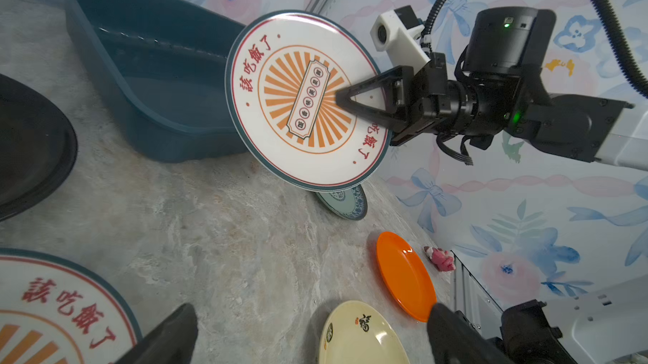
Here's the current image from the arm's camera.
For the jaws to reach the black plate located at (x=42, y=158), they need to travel 21.9 centimetres to the left, 1.4 centimetres up and 11.6 centimetres forward.
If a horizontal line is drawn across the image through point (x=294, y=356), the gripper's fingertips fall above it.
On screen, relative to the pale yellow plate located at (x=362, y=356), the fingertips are higher.
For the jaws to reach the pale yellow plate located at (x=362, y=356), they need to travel 5.6 centimetres to the right, 22.5 centimetres down and 10.5 centimetres forward.
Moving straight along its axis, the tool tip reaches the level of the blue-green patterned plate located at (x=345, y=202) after 32.7 centimetres.
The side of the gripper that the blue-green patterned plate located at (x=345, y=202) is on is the right.
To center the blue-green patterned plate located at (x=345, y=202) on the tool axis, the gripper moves 5.7 centimetres to the right and 16.3 centimetres down.
